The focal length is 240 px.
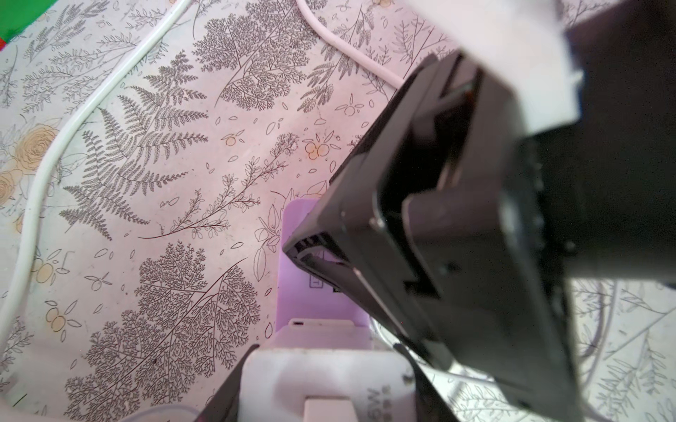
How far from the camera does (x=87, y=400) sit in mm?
145

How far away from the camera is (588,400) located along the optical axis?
130 millimetres

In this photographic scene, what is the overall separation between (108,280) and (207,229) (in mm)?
74

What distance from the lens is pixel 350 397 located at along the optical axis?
0.07 m

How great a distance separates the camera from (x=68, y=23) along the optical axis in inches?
8.66

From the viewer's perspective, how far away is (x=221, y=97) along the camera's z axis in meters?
0.19

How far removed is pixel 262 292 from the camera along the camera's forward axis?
6.04 inches

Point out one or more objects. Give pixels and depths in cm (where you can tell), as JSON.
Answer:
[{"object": "purple socket", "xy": [311, 292]}, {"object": "plug", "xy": [321, 368], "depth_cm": 6.7}]

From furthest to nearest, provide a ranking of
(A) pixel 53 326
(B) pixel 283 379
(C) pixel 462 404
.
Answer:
(A) pixel 53 326 > (C) pixel 462 404 > (B) pixel 283 379

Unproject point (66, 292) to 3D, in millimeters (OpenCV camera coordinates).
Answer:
(-180, 46, 162)

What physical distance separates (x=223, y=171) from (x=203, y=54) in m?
0.10

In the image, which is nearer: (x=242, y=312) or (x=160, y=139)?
(x=242, y=312)

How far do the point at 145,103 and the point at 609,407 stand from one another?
0.36 m

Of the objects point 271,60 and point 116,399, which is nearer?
point 116,399

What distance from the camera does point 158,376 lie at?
0.15 metres

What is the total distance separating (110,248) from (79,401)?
0.09 meters

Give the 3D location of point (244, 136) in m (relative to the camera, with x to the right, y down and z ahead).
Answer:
(-0.064, -0.059, 0.180)

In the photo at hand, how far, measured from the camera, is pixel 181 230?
16.6 cm
